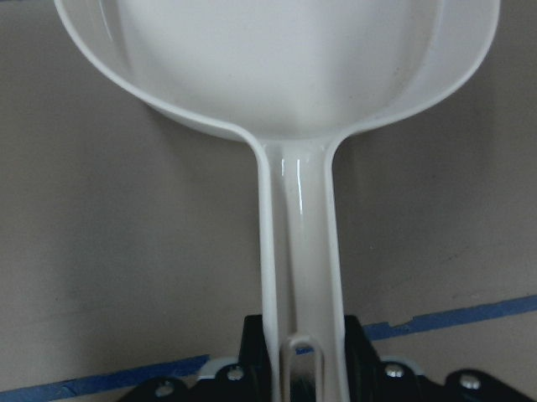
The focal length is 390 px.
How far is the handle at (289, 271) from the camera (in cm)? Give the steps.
Real span ≈ 2.9 cm
Edge pixels: (262, 273), (339, 270)
Span in pixels = √((339 - 262)² + (273 - 270)²) = 77 px
Distance from the camera = focal length · real span / span in pixels = 390 · 2.9 / 77 = 14.7 cm
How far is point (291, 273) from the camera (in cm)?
15.4
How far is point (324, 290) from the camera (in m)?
0.149
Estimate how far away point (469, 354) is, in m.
0.242
